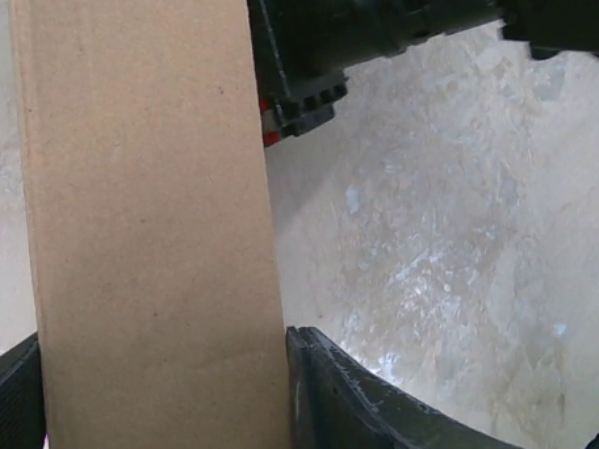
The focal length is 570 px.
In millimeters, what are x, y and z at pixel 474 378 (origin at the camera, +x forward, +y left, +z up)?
(351, -102, -92)

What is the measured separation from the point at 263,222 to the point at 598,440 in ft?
1.055

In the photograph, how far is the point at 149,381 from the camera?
0.403 feet

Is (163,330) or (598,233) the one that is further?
(598,233)

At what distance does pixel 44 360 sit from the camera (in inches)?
4.58

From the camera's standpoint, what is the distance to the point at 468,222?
0.358 meters

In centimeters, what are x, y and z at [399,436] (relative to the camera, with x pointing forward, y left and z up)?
(8.1, -1.4, -3.0)

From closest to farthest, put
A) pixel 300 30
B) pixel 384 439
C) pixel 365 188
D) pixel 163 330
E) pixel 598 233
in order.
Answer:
pixel 384 439
pixel 163 330
pixel 300 30
pixel 365 188
pixel 598 233

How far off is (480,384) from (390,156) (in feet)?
0.476

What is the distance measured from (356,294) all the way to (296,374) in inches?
8.08

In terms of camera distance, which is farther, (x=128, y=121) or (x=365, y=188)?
(x=365, y=188)

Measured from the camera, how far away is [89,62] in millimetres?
126

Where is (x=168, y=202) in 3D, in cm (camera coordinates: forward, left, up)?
(13.0, 3.1, 0.5)

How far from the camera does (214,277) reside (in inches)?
5.18

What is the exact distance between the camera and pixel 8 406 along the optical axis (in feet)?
0.318

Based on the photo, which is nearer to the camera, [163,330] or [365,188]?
[163,330]

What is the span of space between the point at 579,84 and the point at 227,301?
13.01 inches

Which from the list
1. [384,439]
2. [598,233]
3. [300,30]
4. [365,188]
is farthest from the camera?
[598,233]

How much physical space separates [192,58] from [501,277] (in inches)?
10.88

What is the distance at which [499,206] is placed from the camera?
36.3 cm

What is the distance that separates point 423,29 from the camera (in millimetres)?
225

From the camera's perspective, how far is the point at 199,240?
0.131 meters
